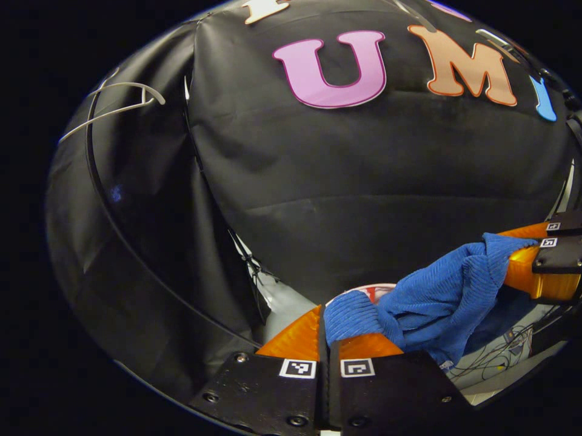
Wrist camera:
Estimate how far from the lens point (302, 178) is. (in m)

That's 0.527 m.

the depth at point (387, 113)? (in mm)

Depth: 384 mm.

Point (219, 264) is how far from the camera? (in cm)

Close to 62.4 cm.

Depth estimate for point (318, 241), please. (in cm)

About 58.1 cm from the camera.

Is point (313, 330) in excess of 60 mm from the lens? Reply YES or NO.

YES.

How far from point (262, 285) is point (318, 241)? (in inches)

Roughly 20.9 in.

